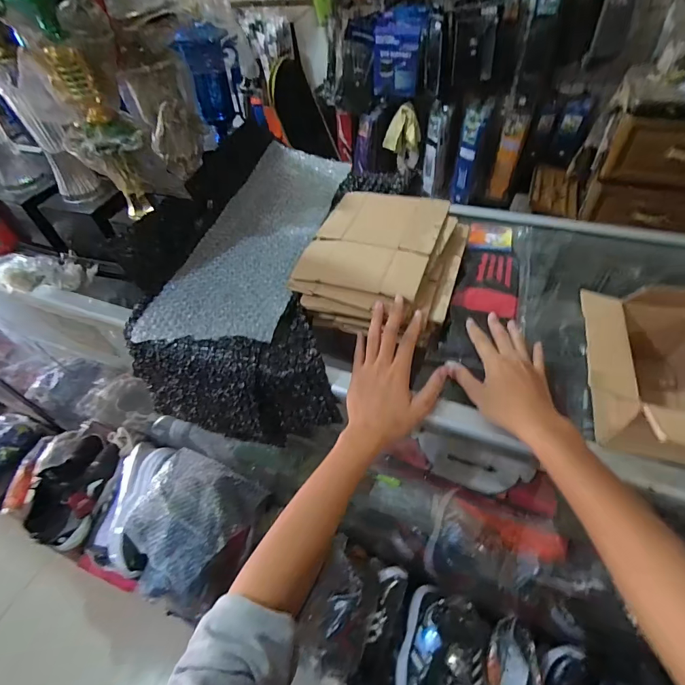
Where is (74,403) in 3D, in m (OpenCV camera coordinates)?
(-0.952, 0.219, 1.341)

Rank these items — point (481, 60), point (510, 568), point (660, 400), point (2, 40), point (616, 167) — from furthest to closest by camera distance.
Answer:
1. point (481, 60)
2. point (616, 167)
3. point (510, 568)
4. point (2, 40)
5. point (660, 400)

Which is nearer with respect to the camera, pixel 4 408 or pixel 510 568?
pixel 510 568

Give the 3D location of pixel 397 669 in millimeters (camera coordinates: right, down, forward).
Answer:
(128, 766, 856)

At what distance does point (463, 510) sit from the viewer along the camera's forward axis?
3.380 ft

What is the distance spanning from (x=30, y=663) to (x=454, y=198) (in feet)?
8.429

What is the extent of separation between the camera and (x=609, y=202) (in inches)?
54.52

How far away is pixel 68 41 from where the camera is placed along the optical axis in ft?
1.327

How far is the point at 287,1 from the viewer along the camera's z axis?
1.739m

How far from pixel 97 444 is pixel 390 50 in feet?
5.641

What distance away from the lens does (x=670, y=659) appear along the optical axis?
0.252m

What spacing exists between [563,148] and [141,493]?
2038mm

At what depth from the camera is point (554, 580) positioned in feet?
3.016

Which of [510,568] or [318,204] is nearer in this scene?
[318,204]

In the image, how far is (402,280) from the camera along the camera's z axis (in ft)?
1.498

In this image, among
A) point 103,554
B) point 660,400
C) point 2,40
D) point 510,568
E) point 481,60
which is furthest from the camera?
point 481,60

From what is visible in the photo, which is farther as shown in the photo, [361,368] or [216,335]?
[216,335]

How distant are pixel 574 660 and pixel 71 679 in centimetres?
176.2

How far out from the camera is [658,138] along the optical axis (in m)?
1.223

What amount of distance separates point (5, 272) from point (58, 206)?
5.36 inches

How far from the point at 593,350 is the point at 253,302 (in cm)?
39.2

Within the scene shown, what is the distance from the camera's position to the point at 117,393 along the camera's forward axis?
1144 millimetres

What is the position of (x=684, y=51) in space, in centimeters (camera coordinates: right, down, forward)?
(112.6, -95.2, 128.2)
